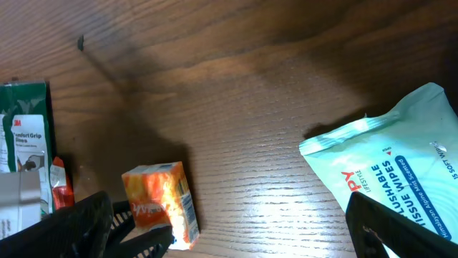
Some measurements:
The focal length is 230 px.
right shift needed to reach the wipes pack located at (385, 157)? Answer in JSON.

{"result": true}

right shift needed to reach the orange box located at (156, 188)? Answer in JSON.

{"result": false}

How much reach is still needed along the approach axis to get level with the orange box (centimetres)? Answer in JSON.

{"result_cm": 8.7}

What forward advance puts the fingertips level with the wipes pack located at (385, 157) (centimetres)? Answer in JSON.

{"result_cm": 4.3}

